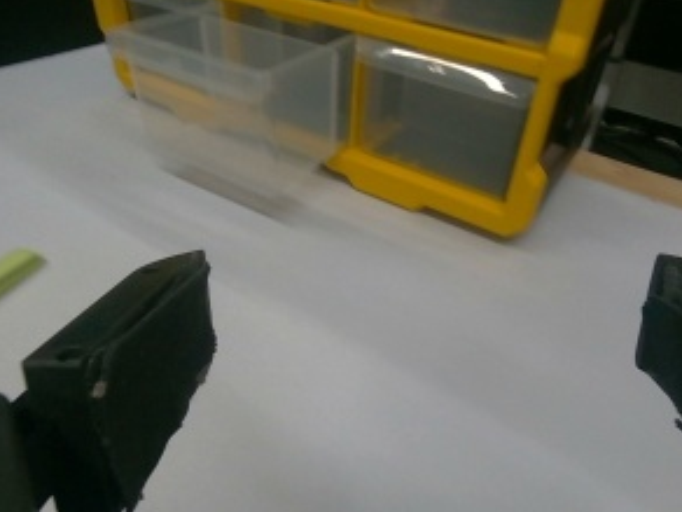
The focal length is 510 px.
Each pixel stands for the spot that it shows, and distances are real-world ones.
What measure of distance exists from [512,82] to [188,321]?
0.254 m

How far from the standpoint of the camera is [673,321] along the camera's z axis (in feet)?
0.253

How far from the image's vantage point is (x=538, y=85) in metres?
0.268

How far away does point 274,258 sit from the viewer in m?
0.312

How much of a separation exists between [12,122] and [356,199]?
0.299 meters

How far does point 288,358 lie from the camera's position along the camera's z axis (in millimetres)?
252

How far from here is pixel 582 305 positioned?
28.7cm

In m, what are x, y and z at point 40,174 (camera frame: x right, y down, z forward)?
(-0.214, -0.059, 0.374)

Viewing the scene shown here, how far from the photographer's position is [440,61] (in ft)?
0.968

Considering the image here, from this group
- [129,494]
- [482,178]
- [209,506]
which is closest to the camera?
[129,494]

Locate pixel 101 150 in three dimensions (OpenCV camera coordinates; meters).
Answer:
(-0.185, -0.082, 0.405)

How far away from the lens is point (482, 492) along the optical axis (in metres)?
0.201

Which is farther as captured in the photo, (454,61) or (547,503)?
(454,61)

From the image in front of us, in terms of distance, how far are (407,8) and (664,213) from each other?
0.245 meters

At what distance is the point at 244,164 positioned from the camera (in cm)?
31.7

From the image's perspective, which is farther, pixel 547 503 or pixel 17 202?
pixel 17 202

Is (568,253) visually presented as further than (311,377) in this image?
Yes

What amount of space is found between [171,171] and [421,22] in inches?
8.22

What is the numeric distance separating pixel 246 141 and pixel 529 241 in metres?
0.194

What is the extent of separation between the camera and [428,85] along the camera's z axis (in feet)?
1.033

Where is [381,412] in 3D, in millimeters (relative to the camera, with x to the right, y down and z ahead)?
(19, 71, 229)

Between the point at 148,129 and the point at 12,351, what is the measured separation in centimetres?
17.0

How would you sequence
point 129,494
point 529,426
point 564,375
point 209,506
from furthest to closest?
point 564,375
point 529,426
point 209,506
point 129,494
